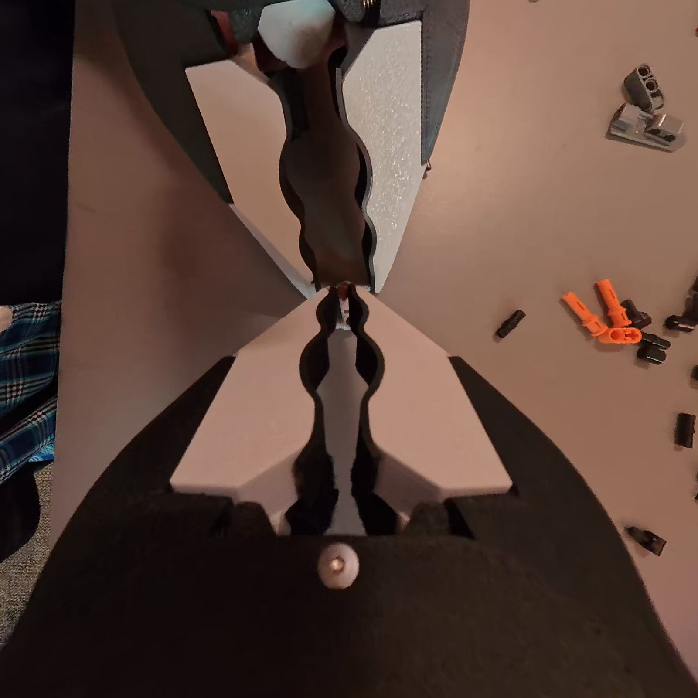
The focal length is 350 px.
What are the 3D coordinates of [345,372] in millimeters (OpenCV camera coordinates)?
(-2, 11, 177)

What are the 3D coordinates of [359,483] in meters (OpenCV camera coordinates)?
(0.004, 0.065, 0.179)

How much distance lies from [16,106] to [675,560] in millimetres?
373

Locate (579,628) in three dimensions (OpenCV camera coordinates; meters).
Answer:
(0.029, 0.034, 0.047)

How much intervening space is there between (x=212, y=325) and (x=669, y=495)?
0.790 ft

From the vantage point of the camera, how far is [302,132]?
6.80 inches

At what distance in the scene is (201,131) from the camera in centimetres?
10.4

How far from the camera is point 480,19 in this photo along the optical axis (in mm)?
172

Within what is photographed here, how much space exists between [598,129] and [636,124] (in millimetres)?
18

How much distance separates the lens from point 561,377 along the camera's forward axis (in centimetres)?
17.9

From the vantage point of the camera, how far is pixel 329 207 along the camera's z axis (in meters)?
0.174

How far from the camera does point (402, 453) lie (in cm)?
7.2

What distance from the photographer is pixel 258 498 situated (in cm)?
6.7

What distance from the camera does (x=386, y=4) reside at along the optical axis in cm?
8.9

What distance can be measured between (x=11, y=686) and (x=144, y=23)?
0.434 ft

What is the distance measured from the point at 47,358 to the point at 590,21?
0.325 meters

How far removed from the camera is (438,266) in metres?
0.177

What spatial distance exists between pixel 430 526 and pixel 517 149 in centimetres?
18.9
